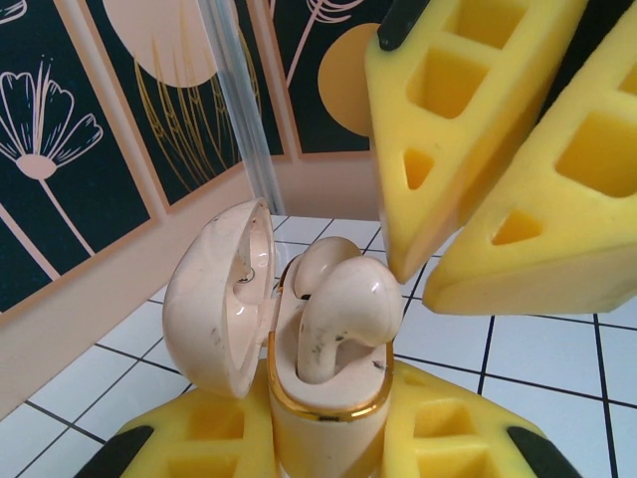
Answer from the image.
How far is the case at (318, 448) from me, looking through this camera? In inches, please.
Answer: 2.5 inches
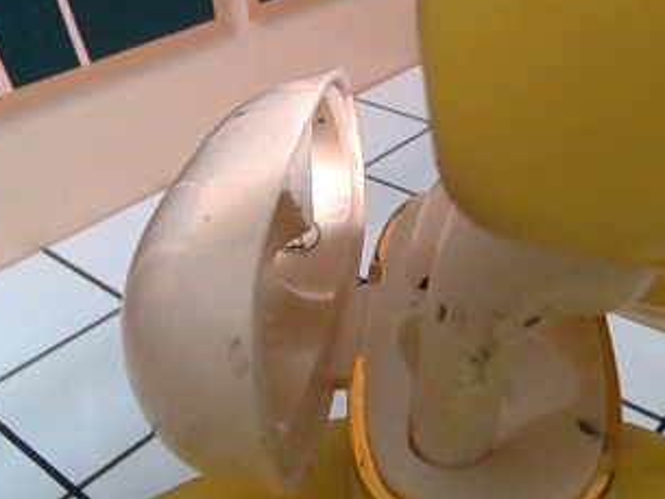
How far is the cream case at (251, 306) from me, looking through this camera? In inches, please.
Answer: 2.8 inches
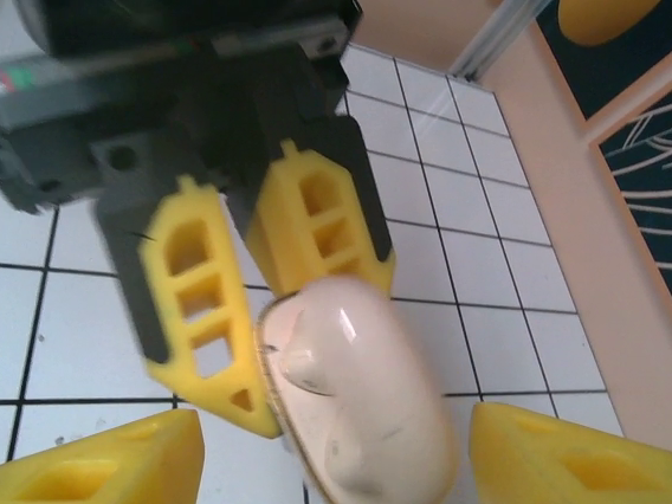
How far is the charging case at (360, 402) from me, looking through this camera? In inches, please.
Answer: 3.6 inches
